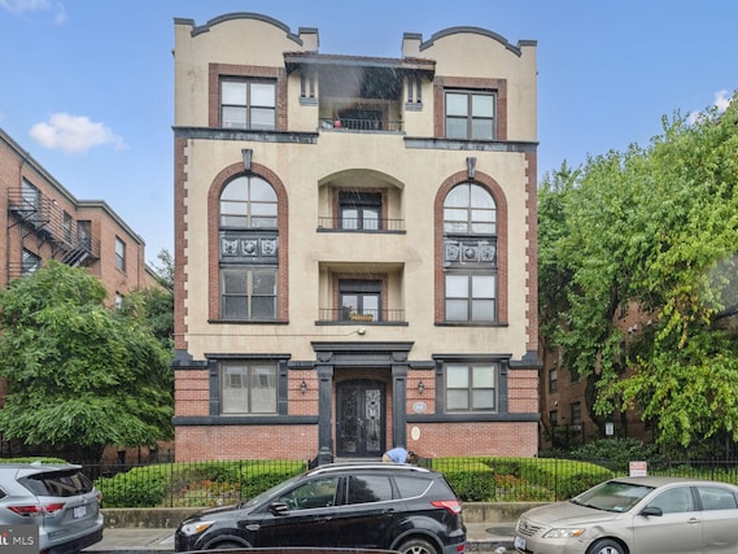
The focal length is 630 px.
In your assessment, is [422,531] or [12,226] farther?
[12,226]

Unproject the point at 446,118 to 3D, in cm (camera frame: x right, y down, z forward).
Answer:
(266, -541, 2144)

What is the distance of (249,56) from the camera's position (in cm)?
2074

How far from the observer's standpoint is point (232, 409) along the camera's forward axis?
19.6 metres

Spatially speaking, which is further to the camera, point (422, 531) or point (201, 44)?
point (201, 44)

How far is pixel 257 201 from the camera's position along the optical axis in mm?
20365

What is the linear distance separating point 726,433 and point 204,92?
1998 cm

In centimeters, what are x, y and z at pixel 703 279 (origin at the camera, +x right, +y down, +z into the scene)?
(946, 7, 1777)

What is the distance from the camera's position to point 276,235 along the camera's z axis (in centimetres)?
2029

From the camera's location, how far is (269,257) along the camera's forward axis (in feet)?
66.3

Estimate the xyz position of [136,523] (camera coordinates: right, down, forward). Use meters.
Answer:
(-5.02, 5.32, 13.49)

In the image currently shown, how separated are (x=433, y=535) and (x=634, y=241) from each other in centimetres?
1285

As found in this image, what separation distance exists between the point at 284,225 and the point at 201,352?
15.8 ft

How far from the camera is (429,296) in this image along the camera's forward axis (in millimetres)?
20374

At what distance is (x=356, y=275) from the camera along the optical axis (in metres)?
21.5

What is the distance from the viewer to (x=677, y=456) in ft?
67.3

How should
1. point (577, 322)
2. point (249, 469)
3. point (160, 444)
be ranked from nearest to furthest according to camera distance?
point (249, 469) < point (577, 322) < point (160, 444)

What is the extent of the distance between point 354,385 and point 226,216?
275 inches

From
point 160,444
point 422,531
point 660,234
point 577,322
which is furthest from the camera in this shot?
point 160,444

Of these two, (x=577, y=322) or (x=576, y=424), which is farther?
(x=576, y=424)

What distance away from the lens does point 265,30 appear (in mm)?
20881

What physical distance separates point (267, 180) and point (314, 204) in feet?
5.59

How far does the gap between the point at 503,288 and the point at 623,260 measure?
3798mm
